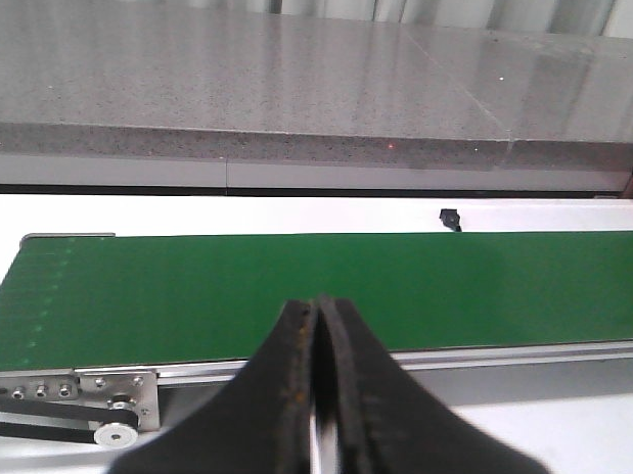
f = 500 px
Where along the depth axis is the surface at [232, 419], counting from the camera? Approximately 6.7 cm.
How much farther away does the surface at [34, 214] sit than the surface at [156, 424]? Just about 20.7 cm.
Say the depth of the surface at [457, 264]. Depth: 47.2 cm.
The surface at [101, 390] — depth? Looks like 35.5 cm.
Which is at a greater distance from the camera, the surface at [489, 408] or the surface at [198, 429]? I'd go with the surface at [489, 408].
